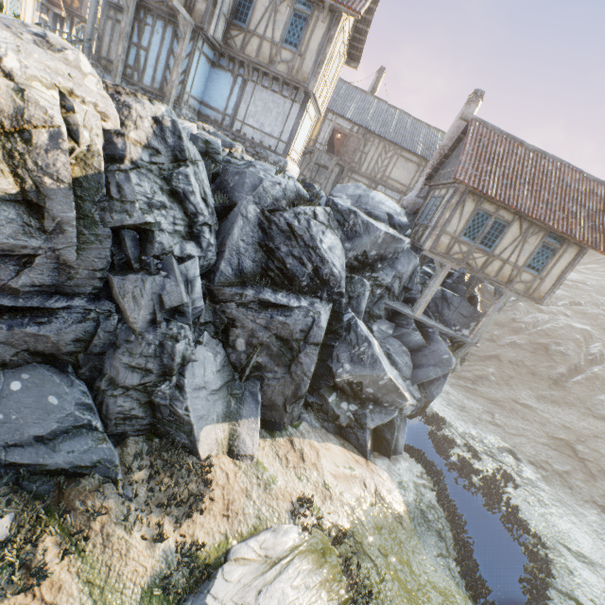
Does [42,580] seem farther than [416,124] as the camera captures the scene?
No

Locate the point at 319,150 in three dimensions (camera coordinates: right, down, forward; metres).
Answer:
(1.27, -11.06, 22.05)

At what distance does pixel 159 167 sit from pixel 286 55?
398 inches

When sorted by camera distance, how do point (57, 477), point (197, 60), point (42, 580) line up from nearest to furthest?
point (42, 580) < point (57, 477) < point (197, 60)

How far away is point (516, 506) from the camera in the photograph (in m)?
15.6

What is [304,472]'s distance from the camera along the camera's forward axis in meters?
9.95

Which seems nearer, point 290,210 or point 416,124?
point 290,210

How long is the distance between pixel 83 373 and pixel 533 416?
29.8 metres

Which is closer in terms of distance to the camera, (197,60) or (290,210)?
(290,210)

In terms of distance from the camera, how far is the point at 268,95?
14359 mm

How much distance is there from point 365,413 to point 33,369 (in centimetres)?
1107

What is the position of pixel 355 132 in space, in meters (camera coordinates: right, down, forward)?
(4.09, -12.98, 23.14)

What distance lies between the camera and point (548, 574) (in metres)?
12.6

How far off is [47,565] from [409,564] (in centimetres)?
977

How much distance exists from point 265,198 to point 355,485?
10.5 meters

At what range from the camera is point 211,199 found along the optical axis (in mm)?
9086

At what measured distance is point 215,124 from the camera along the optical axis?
15.1m

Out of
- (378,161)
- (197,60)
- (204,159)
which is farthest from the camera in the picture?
(378,161)

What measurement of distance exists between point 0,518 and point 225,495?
14.3ft

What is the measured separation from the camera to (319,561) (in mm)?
7707

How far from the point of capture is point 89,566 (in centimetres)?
573

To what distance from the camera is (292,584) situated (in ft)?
22.4

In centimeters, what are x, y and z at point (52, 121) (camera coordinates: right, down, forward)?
(-438, -317, 530)
